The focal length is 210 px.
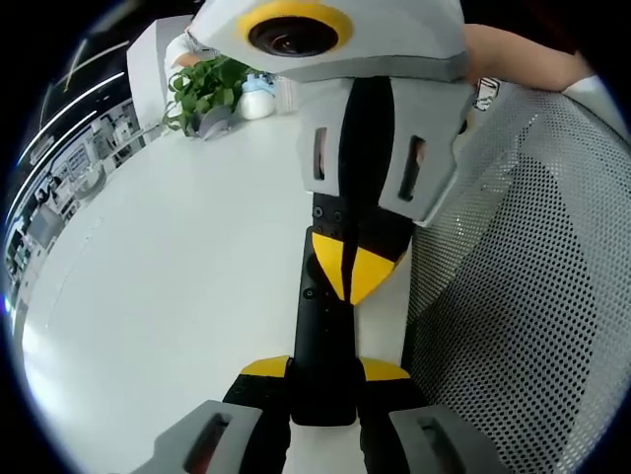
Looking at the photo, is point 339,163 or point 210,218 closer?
point 339,163

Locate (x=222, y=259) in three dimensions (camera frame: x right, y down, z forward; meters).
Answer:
(-0.099, 0.007, 0.183)

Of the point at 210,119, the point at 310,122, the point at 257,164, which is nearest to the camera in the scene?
the point at 310,122

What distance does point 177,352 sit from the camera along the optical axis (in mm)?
123

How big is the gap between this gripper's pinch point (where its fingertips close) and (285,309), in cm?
3.9

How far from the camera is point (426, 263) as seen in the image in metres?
0.17

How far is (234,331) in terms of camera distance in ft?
0.46

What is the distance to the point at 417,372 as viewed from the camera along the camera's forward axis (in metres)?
0.12

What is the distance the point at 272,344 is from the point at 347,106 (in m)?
0.15

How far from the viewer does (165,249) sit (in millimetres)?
192

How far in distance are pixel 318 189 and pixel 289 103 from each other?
0.55m

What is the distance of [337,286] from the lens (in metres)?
0.13

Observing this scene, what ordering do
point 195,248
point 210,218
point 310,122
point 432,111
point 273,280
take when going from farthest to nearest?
point 210,218 → point 195,248 → point 273,280 → point 310,122 → point 432,111

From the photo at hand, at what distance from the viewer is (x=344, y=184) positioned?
0.10 metres

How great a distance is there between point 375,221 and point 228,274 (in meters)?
0.14

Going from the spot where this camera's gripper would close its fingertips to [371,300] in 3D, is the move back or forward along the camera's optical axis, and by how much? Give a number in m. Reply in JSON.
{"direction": "forward", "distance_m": 0.028}

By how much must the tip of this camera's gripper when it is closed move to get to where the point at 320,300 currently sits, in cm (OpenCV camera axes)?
(-0.1, -2.0, 0.6)

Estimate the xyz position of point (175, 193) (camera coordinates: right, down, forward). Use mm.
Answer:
(-249, -98, 270)

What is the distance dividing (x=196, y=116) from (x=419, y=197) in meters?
0.67

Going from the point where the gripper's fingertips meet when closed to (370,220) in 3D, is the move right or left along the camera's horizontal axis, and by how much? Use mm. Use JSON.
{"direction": "right", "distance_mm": 25}

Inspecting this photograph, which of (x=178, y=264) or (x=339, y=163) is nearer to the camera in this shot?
(x=339, y=163)

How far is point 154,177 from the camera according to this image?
1.094 ft

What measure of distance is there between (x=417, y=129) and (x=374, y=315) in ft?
0.41

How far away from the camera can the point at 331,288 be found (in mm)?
136

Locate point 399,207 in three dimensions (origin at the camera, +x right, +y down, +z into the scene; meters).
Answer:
(0.033, -0.019, 0.086)

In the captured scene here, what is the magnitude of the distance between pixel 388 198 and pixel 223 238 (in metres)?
0.18

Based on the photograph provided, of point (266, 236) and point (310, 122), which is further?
point (266, 236)
